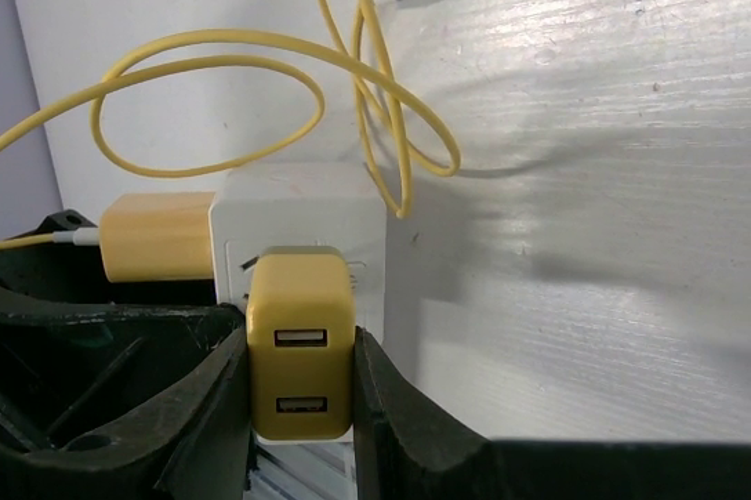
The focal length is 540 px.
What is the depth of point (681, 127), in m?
0.14
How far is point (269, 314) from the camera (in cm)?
12.8
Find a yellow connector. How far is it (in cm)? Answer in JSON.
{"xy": [301, 303], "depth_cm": 12.8}
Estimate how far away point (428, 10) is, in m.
0.19
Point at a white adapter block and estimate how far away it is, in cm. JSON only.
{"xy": [274, 205], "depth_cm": 18.1}
